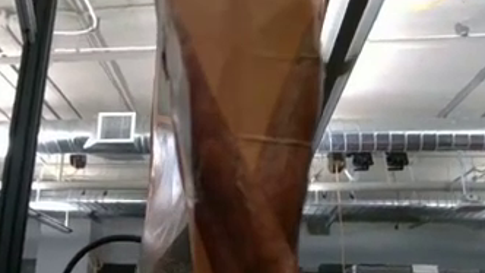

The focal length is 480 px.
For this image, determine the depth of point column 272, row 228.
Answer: Maybe 0.06 metres.
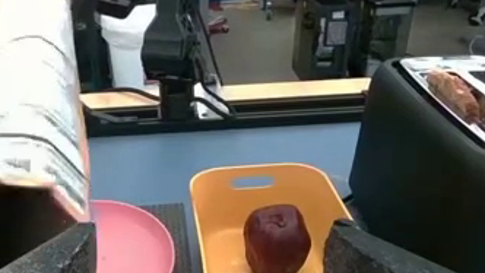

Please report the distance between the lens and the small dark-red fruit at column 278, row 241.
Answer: 0.43 metres, roughly.
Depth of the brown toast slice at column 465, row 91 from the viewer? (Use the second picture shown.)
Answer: Somewhere near 0.43 metres.
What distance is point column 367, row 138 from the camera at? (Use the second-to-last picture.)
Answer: I'd say 3.96 metres.
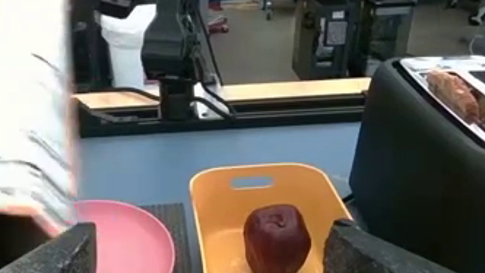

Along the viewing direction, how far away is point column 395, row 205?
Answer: 0.49 metres from the camera.
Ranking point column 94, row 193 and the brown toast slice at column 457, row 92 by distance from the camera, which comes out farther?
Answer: Point column 94, row 193 is more distant.
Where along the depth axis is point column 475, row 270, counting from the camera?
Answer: It's 0.40 metres away.
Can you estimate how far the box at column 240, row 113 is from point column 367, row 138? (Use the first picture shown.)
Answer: They're about 4.01 metres apart.
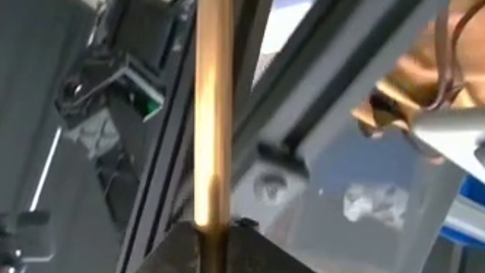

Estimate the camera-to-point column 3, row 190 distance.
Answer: The depth is 2.45 metres.
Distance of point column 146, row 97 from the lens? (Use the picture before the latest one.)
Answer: Maybe 0.84 metres.
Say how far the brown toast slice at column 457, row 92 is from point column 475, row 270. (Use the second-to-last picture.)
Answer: Just about 0.15 metres.
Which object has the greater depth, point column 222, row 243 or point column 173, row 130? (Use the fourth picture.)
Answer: Point column 173, row 130, I'd say.
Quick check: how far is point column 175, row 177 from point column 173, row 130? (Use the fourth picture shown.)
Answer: Estimated: 0.02 metres.
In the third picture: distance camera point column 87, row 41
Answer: Looks like 2.66 metres.
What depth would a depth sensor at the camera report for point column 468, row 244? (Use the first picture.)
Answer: Approximately 4.82 metres.
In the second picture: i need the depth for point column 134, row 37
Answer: Roughly 2.21 metres from the viewpoint.
